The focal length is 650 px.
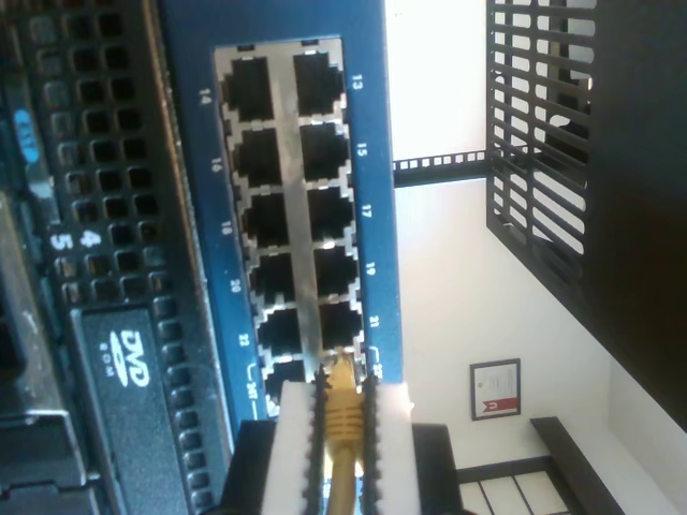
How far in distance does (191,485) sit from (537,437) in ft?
10.62

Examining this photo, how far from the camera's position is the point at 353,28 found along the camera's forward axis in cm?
13.3

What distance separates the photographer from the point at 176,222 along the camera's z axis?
13.3cm

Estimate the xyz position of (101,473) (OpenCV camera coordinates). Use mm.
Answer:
(-57, 50, 151)

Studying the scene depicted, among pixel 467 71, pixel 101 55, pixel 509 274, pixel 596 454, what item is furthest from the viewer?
pixel 596 454

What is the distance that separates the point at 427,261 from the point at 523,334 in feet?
2.03

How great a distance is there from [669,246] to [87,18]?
278mm

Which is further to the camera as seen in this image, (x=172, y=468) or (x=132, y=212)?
(x=172, y=468)

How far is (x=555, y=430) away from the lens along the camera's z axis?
3.11 m

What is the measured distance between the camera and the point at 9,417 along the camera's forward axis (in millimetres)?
139

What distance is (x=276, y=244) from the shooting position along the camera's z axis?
149 mm

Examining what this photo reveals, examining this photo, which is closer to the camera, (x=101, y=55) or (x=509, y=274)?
(x=101, y=55)

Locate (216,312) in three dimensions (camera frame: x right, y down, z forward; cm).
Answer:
(-3.1, 1.3, 15.1)

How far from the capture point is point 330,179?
0.14 meters

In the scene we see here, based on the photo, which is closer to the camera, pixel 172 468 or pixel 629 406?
pixel 172 468

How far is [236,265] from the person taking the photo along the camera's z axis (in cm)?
14.8

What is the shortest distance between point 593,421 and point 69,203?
3.44 metres

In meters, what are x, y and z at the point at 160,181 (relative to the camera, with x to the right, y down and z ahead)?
(-0.037, -0.014, 0.129)

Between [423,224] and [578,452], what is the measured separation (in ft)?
4.20

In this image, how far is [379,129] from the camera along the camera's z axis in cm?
14.1

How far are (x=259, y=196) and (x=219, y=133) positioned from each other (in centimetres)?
1.7

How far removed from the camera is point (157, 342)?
0.14 m

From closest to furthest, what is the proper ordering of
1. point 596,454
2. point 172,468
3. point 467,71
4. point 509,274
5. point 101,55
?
point 101,55, point 172,468, point 467,71, point 509,274, point 596,454
